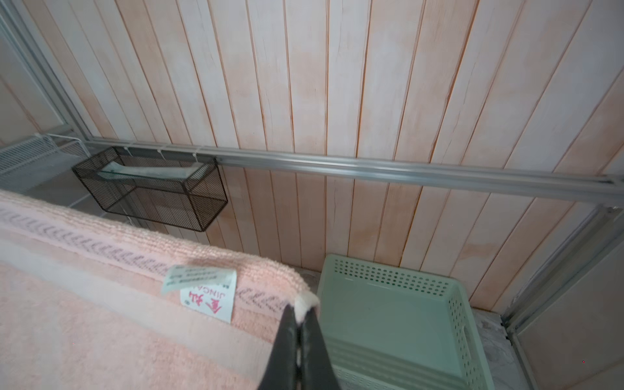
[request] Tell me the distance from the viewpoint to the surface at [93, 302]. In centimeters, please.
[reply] Somewhere near 18.2 cm.
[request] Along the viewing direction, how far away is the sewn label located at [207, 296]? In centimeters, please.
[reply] Approximately 14.9 cm.
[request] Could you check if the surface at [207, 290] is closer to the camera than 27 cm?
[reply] Yes
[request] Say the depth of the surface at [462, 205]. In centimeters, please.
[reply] About 45.5 cm.
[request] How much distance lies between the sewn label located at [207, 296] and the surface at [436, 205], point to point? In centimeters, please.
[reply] approx 48.7 cm
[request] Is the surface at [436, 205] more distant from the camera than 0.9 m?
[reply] No
